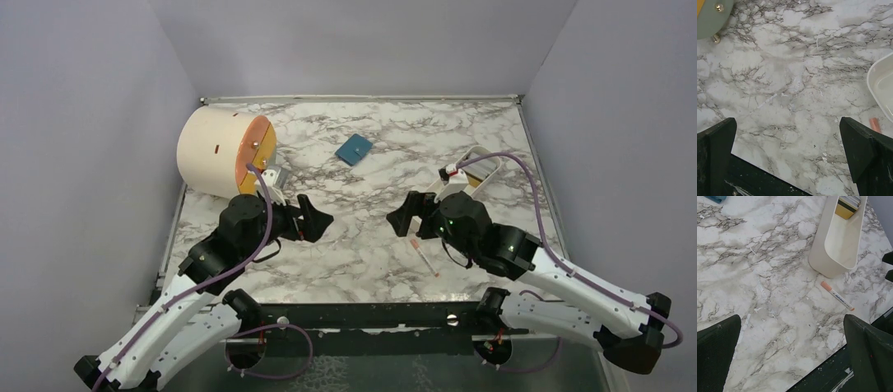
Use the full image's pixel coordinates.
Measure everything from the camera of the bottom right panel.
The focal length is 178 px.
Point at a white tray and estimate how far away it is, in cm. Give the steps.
Location: (834, 245)
Edge pixels: (816, 232), (859, 238)
Size in the image = √((859 - 816)² + (238 - 232)²) = 43 px
Actual size ≈ 12.1 cm
Distance from the camera = focal length × actual size / size in the image = 178 × 12.1 / 43 = 50.1 cm
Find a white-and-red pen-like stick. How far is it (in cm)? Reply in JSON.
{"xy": [837, 295], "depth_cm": 48.2}
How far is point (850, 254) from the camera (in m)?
0.481
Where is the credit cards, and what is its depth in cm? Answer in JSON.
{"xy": [847, 207], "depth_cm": 55.1}
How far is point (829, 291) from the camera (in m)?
0.477
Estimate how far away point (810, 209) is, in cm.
52.9
